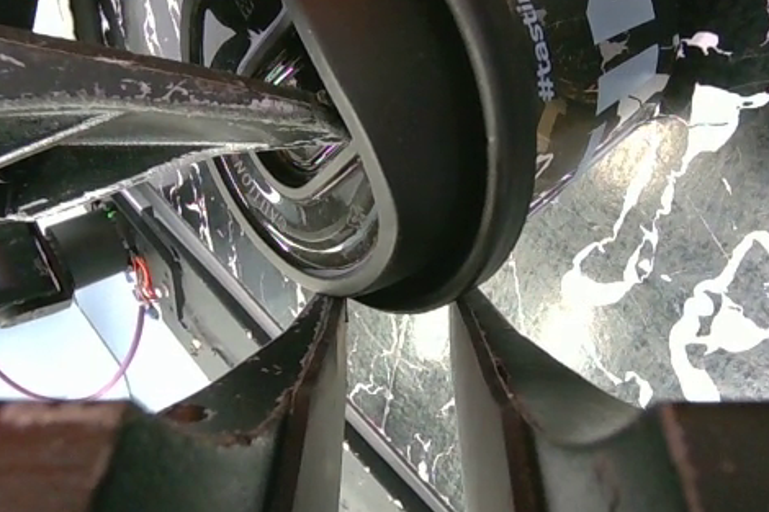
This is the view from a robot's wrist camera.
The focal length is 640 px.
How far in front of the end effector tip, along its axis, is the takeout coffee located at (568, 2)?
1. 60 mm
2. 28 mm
2. 28 mm
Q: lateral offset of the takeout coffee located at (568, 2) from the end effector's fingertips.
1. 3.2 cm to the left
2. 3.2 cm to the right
2. 3.2 cm to the right
